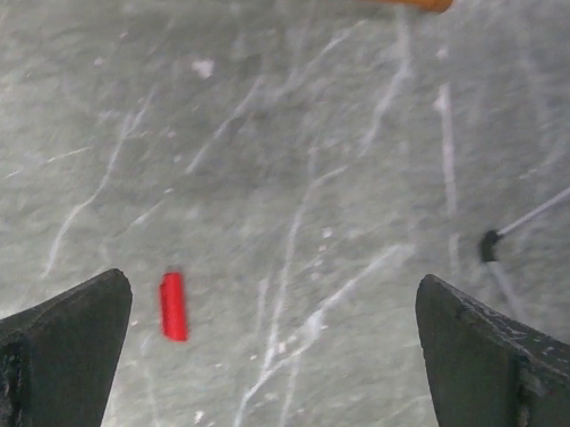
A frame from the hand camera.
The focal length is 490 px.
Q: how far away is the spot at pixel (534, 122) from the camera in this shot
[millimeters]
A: 390
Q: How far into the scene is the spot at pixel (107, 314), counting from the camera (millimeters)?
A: 130
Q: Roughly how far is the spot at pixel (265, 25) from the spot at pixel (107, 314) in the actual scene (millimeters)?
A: 255
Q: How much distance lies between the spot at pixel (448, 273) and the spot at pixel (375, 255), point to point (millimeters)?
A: 61
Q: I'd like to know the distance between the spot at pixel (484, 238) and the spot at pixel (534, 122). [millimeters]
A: 106
